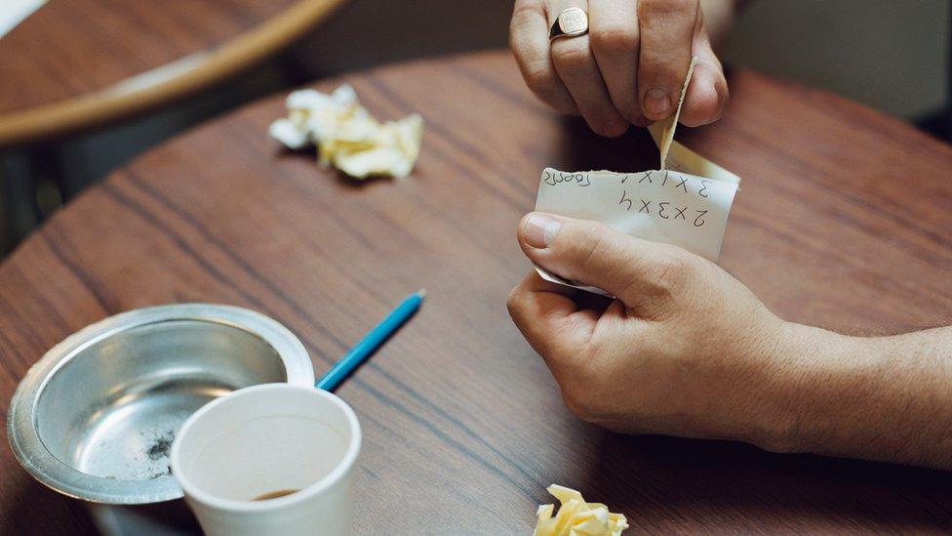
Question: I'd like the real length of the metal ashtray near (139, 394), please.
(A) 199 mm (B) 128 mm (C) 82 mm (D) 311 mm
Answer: (B) 128 mm

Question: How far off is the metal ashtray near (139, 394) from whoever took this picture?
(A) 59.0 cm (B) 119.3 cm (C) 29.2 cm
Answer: (A) 59.0 cm

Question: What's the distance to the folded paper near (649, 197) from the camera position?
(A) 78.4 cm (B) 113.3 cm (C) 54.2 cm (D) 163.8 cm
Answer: (C) 54.2 cm

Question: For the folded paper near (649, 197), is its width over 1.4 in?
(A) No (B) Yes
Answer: (B) Yes

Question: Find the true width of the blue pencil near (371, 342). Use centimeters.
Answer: 0.8 cm

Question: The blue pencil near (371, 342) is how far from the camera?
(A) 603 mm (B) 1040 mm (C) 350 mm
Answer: (A) 603 mm

